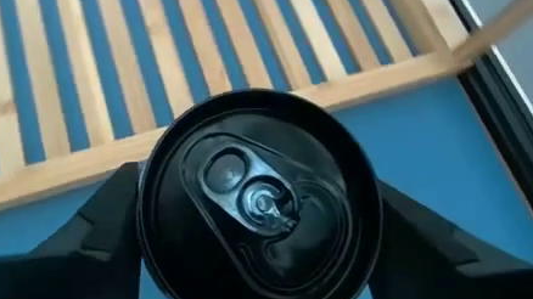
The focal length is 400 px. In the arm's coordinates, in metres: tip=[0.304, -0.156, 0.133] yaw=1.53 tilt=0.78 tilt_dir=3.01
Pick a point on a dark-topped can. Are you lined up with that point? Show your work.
Dark-topped can: at (257, 195)
Spot straight below the gripper: (268, 195)
Error right in the image ≈ -0.006 m
Error up in the image ≈ -0.004 m
Image right, in the arm's axes = (cos(yaw), sin(yaw)) = (cos(1.53), sin(1.53)) = (0.041, 0.999)
Image up, in the arm's axes = (-sin(yaw), cos(yaw)) = (-0.999, 0.041)
Move = error right × image right + error up × image up = -0.006 × (0.041, 0.999) + (-0.004) × (-0.999, 0.041) = (0.004, -0.006) m
New position = tip + move = (0.304, -0.156) + (0.004, -0.006) = (0.308, -0.162) m
Length of the move = √(0.004² + (-0.006)²) = 0.007 m
Lined up (within 0.02 m)? 0.007 < 0.02, so yes
